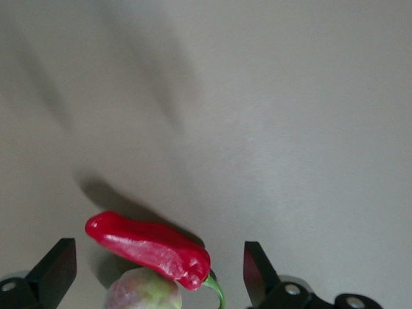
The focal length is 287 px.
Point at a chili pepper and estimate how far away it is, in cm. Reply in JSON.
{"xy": [151, 245], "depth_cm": 24.6}
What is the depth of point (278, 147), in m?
0.26
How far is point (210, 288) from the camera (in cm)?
31.2
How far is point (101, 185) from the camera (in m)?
0.27
